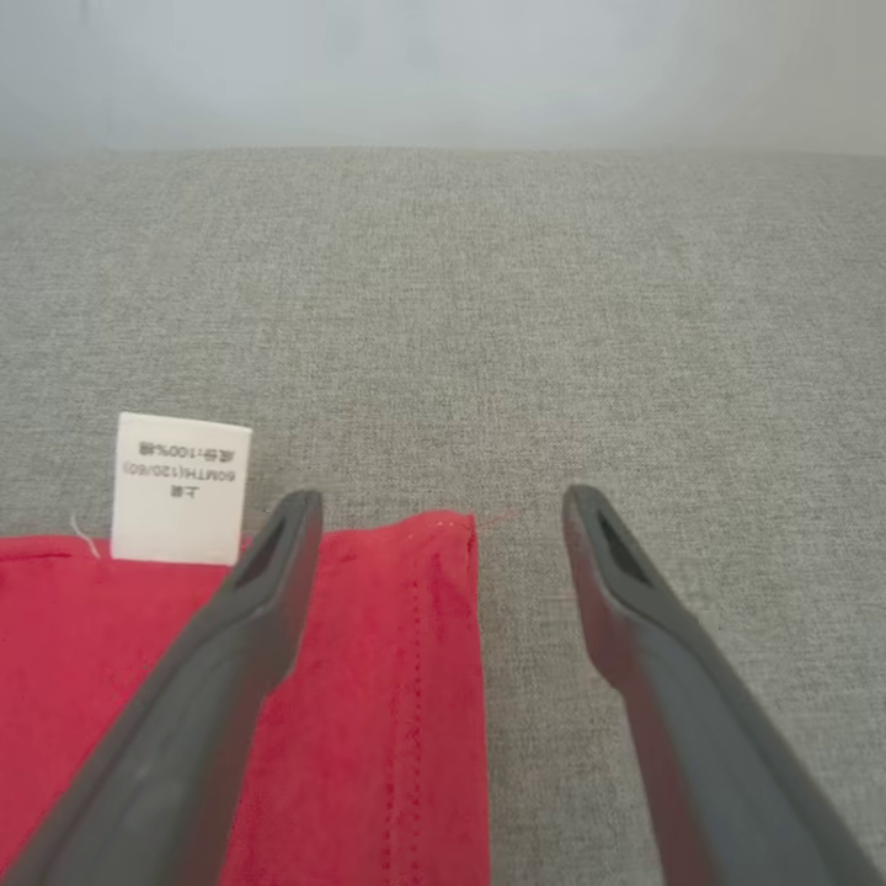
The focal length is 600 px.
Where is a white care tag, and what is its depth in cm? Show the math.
Position in the image: (181, 457)
Edge pixels: (170, 561), (185, 419)
Apparent size = √((185 - 170)² + (561 - 419)²) = 143 px
Real size ≈ 3.2 cm
Depth = focal length × real size / apparent size = 600 × 3.2 / 143 = 13.4 cm
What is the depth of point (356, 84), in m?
0.343
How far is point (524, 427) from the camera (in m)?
0.165
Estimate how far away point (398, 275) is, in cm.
19.7
